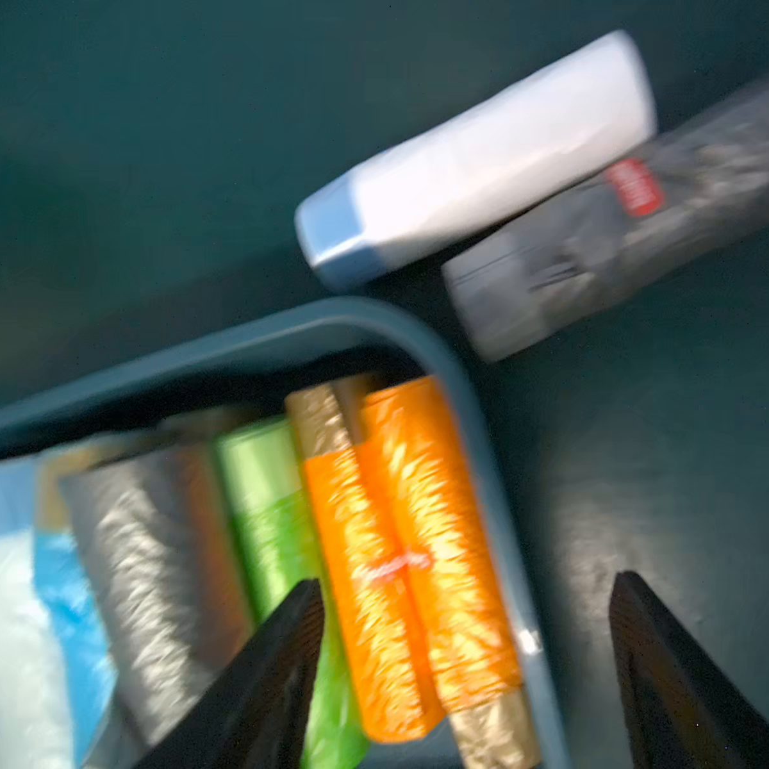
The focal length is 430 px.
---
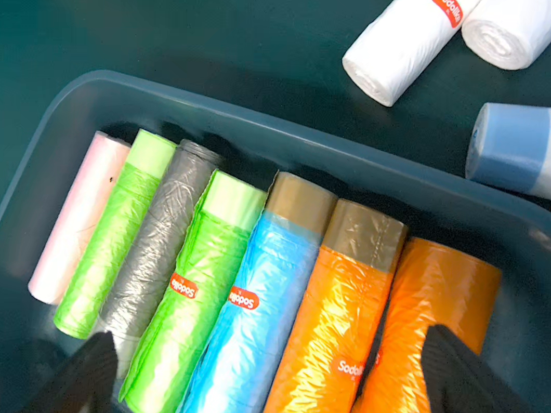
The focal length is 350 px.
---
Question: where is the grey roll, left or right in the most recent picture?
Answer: left

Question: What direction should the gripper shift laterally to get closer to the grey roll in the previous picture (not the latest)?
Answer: right

